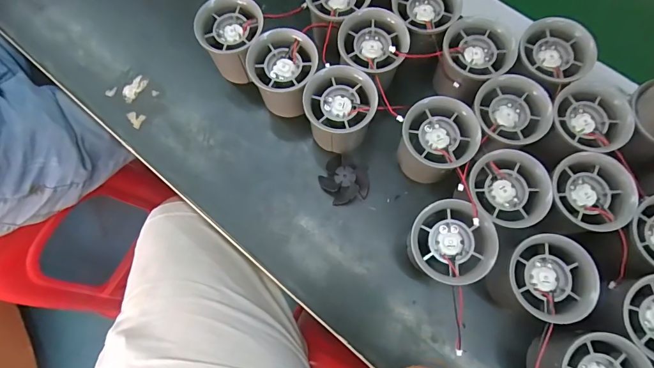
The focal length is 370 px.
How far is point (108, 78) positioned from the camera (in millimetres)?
347

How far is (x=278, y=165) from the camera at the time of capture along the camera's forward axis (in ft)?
1.063

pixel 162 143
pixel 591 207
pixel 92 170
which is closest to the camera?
pixel 591 207

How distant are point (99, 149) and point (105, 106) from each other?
0.316 meters

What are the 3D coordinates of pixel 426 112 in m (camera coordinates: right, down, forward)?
(0.077, -0.055, 0.284)

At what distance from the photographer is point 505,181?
10.68 inches

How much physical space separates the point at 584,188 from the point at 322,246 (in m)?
0.201

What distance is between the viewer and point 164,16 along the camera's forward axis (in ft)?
1.199

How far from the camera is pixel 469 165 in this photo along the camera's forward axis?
0.879 feet

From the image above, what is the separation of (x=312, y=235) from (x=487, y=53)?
0.206 metres

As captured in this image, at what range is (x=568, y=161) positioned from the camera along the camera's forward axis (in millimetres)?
266

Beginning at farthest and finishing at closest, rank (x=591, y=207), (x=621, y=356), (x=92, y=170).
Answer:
1. (x=92, y=170)
2. (x=591, y=207)
3. (x=621, y=356)

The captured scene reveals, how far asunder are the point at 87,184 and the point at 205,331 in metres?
0.361

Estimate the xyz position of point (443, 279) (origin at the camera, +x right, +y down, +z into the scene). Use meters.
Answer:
(0.079, 0.065, 0.250)

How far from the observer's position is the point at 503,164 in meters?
0.272

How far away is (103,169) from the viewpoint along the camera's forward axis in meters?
0.626

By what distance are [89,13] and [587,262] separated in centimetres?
47.6

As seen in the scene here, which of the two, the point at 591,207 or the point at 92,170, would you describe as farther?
the point at 92,170

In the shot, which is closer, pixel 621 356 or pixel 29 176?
pixel 621 356

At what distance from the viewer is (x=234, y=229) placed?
1.021ft

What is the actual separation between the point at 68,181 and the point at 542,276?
2.070 feet

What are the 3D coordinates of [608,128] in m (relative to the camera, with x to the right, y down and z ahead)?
(0.210, -0.041, 0.276)

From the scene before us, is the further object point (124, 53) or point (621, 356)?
point (124, 53)
